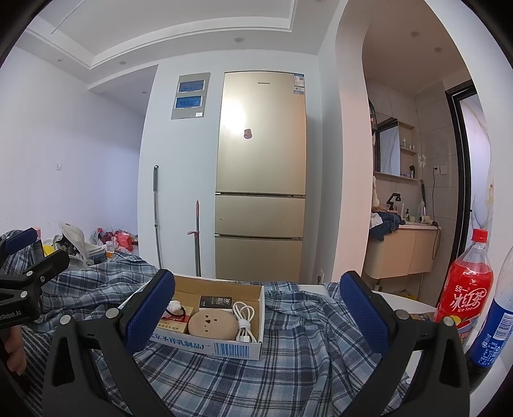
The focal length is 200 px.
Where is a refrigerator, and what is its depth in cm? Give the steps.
Location: (260, 186)
Opposite edges: (216, 175), (305, 177)
Apparent span = √((305 − 216)² + (177 − 175)²) = 89 px
Actual span ≈ 51.4 cm
Distance from the camera = focal length × actual span / apparent span = 200 × 51.4 / 89 = 115.5 cm
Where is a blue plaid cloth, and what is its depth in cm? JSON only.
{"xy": [316, 362], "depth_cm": 22.0}
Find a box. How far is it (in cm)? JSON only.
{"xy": [189, 288], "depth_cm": 40.7}
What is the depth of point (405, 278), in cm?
160.8
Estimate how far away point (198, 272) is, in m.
1.364
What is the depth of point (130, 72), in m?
1.543
